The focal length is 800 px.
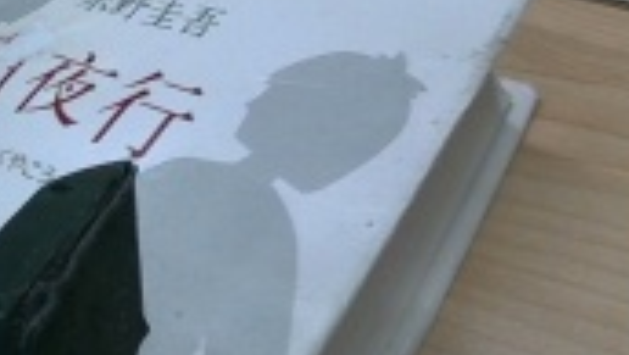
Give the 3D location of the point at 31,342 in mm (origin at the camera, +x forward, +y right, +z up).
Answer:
(65, -23, -13)

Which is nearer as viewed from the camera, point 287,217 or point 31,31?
point 287,217

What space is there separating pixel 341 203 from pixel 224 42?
4.7 centimetres

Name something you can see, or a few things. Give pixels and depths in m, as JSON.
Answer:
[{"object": "cover", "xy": [100, 122], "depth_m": 0.148}]

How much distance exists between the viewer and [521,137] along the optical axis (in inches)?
6.99

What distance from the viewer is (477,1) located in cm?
14.5

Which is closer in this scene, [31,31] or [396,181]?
[396,181]

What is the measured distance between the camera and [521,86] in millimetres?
184

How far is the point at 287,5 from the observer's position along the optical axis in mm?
156

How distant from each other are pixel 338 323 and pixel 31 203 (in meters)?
0.049

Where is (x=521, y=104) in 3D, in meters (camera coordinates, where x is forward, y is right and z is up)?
(0.182, 0.047, 0.017)

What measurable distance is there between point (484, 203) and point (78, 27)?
0.308 ft

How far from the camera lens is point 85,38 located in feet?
0.540

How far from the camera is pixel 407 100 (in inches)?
5.30

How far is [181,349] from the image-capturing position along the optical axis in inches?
4.52

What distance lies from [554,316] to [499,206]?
0.027 metres

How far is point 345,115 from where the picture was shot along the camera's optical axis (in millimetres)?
136

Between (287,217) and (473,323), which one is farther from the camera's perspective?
(473,323)
